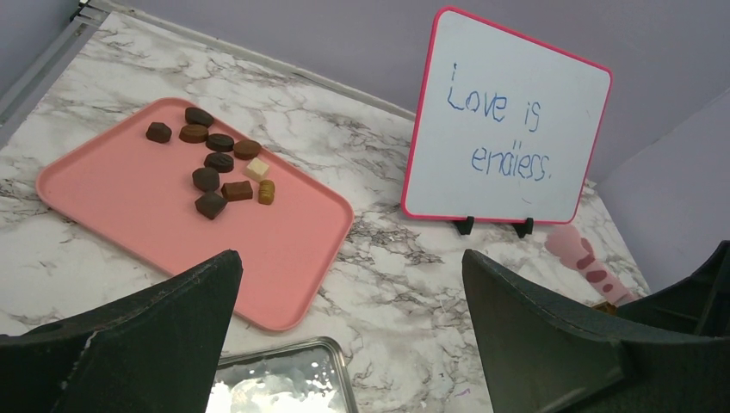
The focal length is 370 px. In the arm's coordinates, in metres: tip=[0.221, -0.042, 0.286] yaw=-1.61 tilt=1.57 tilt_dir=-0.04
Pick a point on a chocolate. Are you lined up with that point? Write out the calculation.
Chocolate: pixel (219, 161)
Where the gripper would land if it went straight down: (232, 406)
Gap right in the image ≈ -0.081 m
Gap up in the image ≈ 0.270 m
Image right, in the arm's axes = (cos(yaw), sin(yaw)) = (cos(-1.61), sin(-1.61)) = (-0.039, -0.999)
Image up, in the arm's axes = (-sin(yaw), cos(yaw)) = (0.999, -0.039)
Move = gap right × image right + gap up × image up = -0.081 × (-0.039, -0.999) + 0.270 × (0.999, -0.039) = (0.273, 0.070) m
Goal = tip + move = (0.221, -0.042) + (0.273, 0.070) = (0.494, 0.028) m
Distance to move = √(0.273² + 0.070²) = 0.282 m
Lined up (within 0.02 m)? 0.282 ≥ 0.02, so no
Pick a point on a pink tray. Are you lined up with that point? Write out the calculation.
Pink tray: pixel (117, 185)
Where the gripper would land if it went straight down: (232, 406)
Gap right in the image ≈ -0.172 m
Gap up in the image ≈ 0.204 m
Image right, in the arm's axes = (cos(yaw), sin(yaw)) = (cos(-1.61), sin(-1.61)) = (-0.039, -0.999)
Image up, in the arm's axes = (-sin(yaw), cos(yaw)) = (0.999, -0.039)
Move = gap right × image right + gap up × image up = -0.172 × (-0.039, -0.999) + 0.204 × (0.999, -0.039) = (0.211, 0.164) m
Goal = tip + move = (0.221, -0.042) + (0.211, 0.164) = (0.432, 0.122) m
Distance to move = √(0.211² + 0.164²) = 0.267 m
Lined up (within 0.02 m)? 0.267 ≥ 0.02, so no
